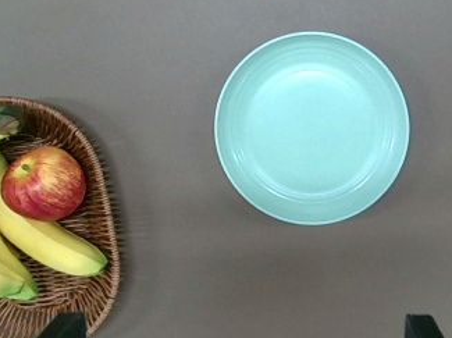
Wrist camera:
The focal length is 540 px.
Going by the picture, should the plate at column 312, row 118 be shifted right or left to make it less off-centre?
Left

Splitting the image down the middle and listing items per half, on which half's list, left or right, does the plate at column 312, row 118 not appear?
Left

